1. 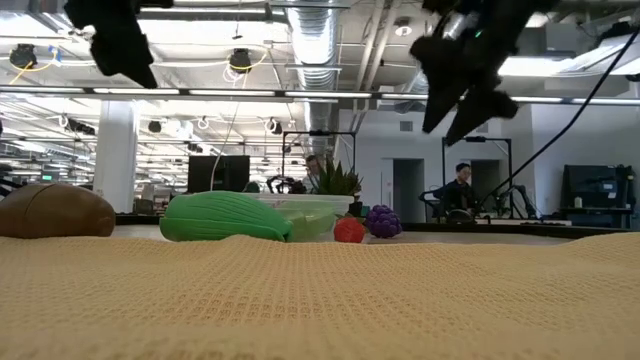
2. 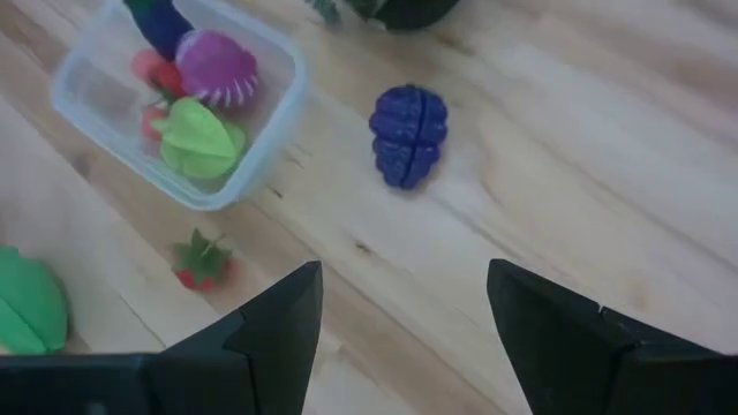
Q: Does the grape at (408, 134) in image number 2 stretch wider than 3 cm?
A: yep
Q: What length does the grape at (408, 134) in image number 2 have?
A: 6.3 cm
